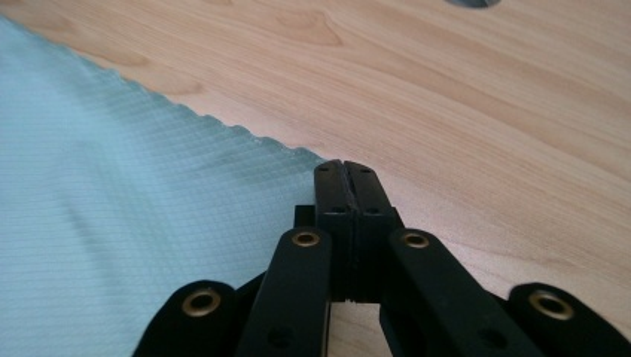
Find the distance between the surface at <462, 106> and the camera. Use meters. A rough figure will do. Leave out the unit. 0.16
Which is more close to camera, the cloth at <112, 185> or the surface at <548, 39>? cloth at <112, 185>
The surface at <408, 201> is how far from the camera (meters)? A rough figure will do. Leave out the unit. 0.14
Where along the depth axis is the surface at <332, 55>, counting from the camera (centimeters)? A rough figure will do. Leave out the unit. 17
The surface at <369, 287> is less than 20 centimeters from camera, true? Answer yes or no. yes
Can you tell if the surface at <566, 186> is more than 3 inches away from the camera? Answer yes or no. yes
